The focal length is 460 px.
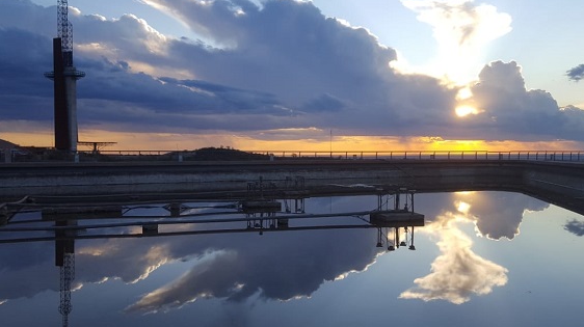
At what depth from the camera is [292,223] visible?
103ft

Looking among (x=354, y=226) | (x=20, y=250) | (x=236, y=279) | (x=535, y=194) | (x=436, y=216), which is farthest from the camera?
(x=535, y=194)

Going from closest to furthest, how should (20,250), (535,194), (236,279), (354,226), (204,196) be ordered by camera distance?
(236,279) → (20,250) → (354,226) → (204,196) → (535,194)

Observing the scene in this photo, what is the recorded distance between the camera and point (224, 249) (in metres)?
23.7

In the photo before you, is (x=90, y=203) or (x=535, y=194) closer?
(x=90, y=203)

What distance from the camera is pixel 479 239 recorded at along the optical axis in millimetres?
27261

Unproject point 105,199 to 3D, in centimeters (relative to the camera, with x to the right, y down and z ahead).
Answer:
(-1632, 319, 3984)

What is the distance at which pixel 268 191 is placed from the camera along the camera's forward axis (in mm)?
45067

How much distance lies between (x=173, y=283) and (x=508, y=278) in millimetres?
13203

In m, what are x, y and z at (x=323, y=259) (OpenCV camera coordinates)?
(1.48, 4.49, 21.67)

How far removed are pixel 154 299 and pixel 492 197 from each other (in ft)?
145

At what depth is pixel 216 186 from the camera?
2123 inches

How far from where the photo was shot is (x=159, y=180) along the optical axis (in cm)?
5302

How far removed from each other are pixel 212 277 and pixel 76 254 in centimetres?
814

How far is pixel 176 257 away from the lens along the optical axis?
21.5m

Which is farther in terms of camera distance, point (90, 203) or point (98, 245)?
point (90, 203)

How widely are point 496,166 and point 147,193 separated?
2122 inches

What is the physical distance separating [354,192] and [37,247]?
35829 millimetres

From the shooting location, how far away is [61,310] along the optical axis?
14.5m

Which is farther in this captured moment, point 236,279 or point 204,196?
point 204,196

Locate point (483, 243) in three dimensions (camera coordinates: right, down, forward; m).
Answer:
(10.69, 4.47, 26.00)

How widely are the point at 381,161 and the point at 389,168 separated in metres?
3.55

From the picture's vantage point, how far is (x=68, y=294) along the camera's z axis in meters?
16.2
